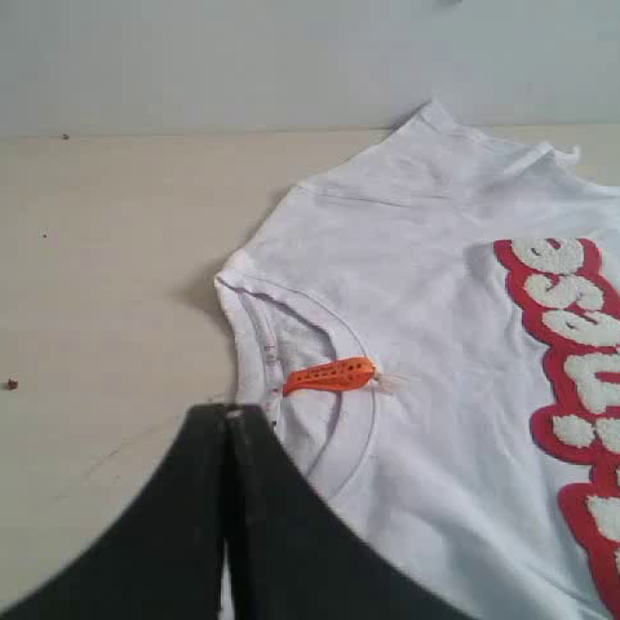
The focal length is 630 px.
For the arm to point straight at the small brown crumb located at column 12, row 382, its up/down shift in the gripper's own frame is 12.1 centimetres down.
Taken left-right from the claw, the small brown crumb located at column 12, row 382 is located 12.9 centimetres to the left.
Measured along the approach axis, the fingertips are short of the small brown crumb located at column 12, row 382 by 23.9 centimetres.
